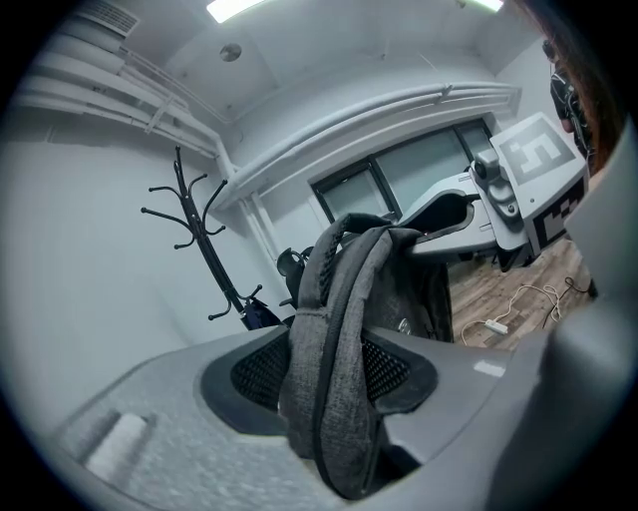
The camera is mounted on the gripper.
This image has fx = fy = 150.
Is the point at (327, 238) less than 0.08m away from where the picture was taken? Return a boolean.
False
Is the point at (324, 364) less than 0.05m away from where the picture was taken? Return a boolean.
False
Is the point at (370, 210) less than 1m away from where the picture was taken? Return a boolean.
False
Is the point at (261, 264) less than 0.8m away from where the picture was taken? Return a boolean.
False
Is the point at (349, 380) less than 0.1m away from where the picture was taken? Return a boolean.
True
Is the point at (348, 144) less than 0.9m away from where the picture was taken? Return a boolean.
False
